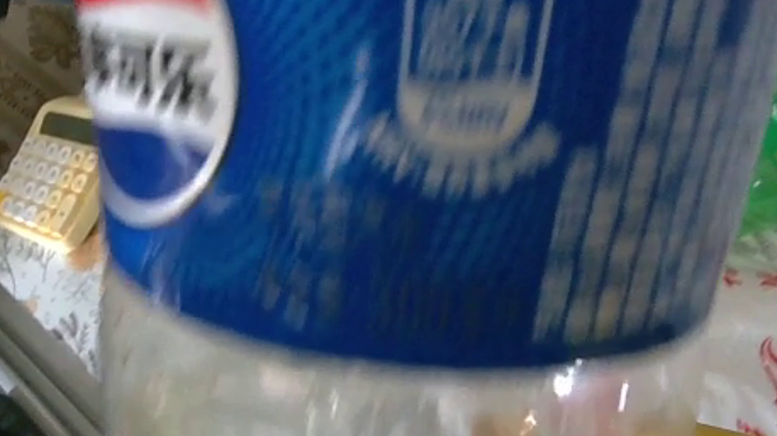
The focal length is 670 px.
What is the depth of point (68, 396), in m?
0.46
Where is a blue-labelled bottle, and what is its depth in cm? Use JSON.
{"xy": [430, 63], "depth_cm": 4.2}
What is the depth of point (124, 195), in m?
0.06
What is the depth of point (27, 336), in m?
0.51
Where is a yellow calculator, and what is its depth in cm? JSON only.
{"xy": [44, 201], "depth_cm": 53.5}
